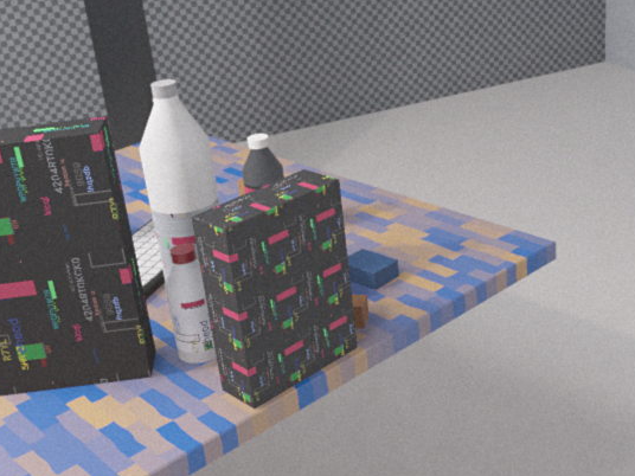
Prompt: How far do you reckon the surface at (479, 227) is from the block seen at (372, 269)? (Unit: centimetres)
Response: 22.6 cm

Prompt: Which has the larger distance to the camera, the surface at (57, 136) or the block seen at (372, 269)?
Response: the block seen at (372, 269)

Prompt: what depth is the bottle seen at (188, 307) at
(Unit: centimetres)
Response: 111.5 cm

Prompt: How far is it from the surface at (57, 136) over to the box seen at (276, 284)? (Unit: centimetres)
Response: 28.2 cm

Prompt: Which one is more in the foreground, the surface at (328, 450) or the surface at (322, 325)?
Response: the surface at (322, 325)

